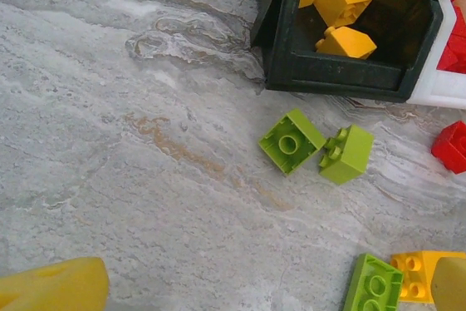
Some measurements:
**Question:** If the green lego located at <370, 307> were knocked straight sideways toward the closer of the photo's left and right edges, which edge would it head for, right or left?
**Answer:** right

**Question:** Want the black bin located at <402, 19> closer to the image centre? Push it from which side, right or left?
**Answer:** right

